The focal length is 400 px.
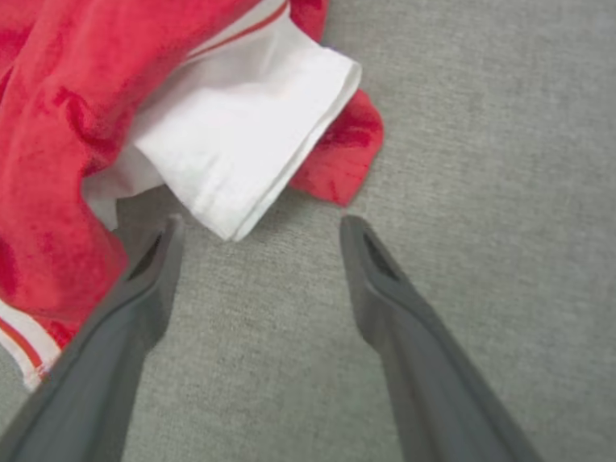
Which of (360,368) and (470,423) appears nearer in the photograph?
(470,423)

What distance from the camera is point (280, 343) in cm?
15.5

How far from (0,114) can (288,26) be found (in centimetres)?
9.7

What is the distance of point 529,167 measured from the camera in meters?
0.17

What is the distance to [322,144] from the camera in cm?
15.6

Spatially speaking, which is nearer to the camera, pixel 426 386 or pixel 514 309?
pixel 426 386

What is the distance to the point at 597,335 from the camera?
15.5 centimetres

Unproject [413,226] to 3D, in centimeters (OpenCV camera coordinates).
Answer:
(4.1, -0.2, 16.0)

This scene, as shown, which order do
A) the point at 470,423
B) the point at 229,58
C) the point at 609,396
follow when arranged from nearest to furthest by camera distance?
the point at 470,423
the point at 229,58
the point at 609,396

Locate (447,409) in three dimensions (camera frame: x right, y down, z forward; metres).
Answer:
(0.022, 0.028, 0.067)

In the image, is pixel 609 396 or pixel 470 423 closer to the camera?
pixel 470 423

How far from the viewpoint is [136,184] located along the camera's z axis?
0.449 feet

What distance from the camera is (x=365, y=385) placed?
15.2 cm

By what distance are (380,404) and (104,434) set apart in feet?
0.37

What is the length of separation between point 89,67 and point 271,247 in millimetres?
91

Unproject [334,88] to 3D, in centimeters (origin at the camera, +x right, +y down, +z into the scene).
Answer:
(0.9, -4.8, 13.0)

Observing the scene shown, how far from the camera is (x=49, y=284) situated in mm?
118

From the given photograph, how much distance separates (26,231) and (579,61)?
0.22 m

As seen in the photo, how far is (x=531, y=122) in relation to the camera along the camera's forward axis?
168 millimetres

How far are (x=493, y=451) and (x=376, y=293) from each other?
0.111 ft

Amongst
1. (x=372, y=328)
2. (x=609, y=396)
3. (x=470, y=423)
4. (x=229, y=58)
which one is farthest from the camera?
(x=609, y=396)

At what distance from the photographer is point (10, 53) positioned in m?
0.17

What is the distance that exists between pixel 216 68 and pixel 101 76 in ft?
0.12
